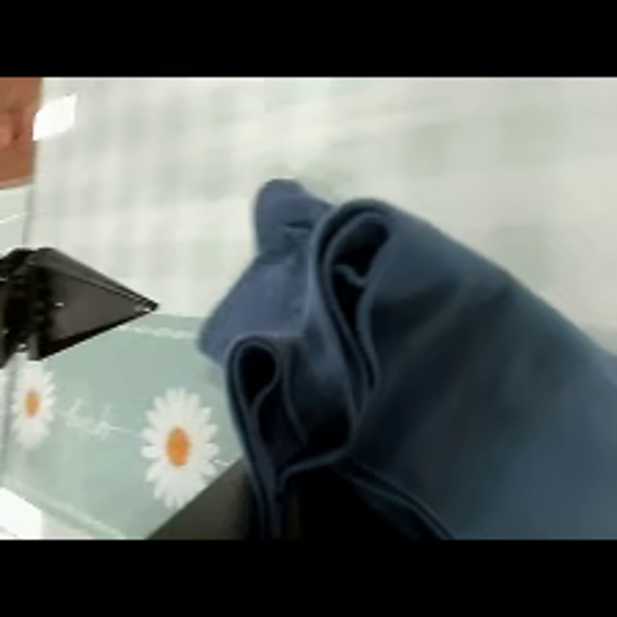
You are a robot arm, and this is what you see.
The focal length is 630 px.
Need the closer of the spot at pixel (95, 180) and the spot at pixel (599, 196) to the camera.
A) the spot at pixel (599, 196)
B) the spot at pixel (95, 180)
A) the spot at pixel (599, 196)
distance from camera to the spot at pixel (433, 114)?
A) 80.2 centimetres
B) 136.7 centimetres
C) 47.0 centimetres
C) 47.0 centimetres
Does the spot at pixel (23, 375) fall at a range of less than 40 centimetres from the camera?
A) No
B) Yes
A) No
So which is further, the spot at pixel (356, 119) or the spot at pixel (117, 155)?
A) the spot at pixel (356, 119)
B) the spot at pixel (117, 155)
B) the spot at pixel (117, 155)
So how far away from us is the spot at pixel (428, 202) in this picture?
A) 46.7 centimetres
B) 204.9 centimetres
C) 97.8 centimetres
A) 46.7 centimetres
